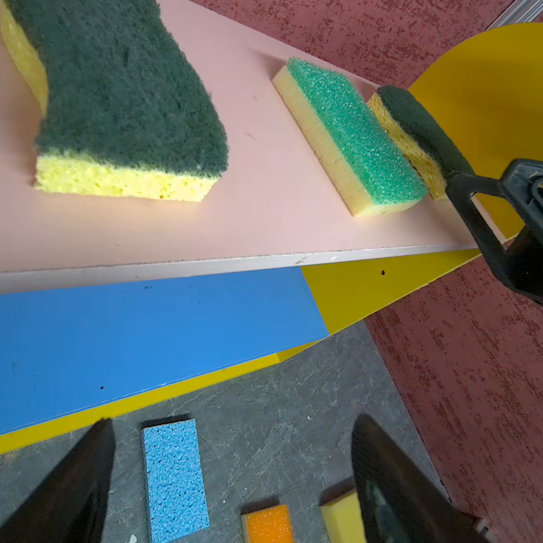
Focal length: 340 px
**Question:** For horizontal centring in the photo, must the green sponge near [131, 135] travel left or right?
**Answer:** Right.

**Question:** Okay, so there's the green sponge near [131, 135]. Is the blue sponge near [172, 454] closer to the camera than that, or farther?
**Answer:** Farther.

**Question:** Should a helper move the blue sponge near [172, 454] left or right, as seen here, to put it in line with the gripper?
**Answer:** Right.

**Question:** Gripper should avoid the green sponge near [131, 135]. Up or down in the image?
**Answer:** Down.

